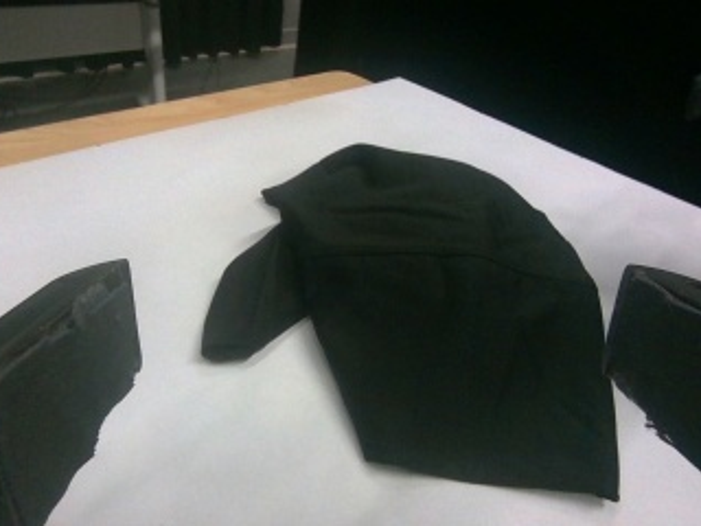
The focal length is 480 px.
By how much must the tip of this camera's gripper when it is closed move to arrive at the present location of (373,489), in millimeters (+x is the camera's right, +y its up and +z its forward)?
(5, -93, 88)

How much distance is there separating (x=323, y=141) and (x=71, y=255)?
0.813 feet

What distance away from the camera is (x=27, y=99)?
1683 millimetres

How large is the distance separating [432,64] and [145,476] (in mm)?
1143

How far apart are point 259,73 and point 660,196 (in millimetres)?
2149

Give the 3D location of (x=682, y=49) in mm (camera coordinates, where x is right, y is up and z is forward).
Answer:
(503, 325, 744)

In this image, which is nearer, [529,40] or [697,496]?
[697,496]

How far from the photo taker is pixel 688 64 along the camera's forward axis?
0.743 m

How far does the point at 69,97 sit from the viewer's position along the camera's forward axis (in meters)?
1.753

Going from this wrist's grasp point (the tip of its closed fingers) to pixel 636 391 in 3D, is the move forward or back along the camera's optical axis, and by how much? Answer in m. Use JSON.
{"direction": "back", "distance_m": 0.030}

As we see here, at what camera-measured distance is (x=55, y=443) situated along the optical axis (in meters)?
0.061

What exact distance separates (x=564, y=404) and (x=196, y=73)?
2303mm

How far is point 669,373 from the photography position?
0.076 metres

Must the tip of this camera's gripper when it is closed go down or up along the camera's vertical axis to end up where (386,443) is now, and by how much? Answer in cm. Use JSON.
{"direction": "down", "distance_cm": 7.9}

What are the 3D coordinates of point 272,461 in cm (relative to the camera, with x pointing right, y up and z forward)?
(-3.3, -8.4, 20.0)

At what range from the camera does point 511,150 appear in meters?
0.499

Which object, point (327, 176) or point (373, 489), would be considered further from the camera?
point (327, 176)

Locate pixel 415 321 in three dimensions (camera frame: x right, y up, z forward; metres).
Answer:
(0.034, -0.031, 0.258)

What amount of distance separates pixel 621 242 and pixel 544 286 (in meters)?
0.163

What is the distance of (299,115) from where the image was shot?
487 mm

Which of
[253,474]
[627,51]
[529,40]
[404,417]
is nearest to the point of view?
[253,474]

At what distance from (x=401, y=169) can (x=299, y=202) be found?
0.077 meters

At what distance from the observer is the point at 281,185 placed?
0.355 metres

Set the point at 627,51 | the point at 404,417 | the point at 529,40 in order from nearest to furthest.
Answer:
1. the point at 404,417
2. the point at 627,51
3. the point at 529,40

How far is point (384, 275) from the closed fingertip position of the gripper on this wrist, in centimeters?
15.6

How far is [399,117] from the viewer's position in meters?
0.523

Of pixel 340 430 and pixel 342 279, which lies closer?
pixel 340 430
